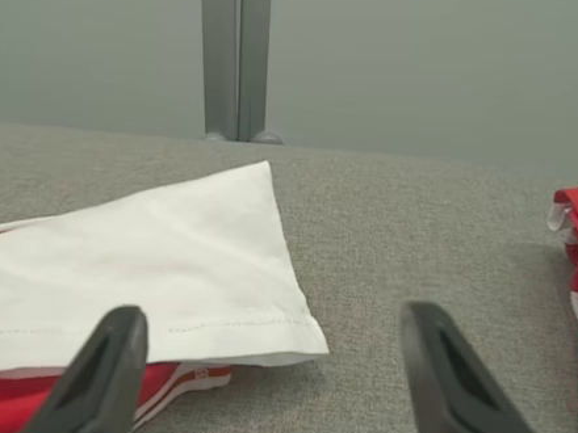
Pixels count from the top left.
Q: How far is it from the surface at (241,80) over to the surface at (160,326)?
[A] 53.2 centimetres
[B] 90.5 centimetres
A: A
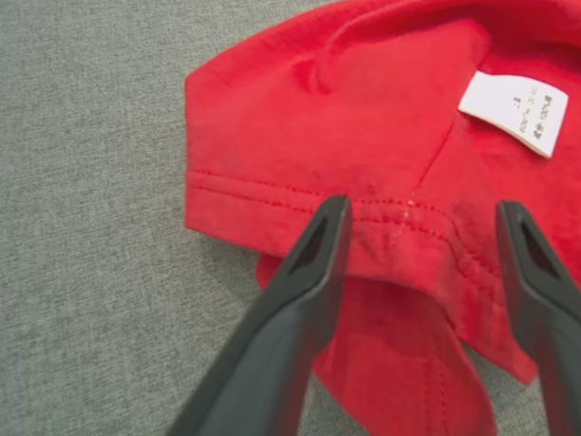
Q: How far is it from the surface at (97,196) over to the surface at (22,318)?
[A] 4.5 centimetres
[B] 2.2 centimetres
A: A
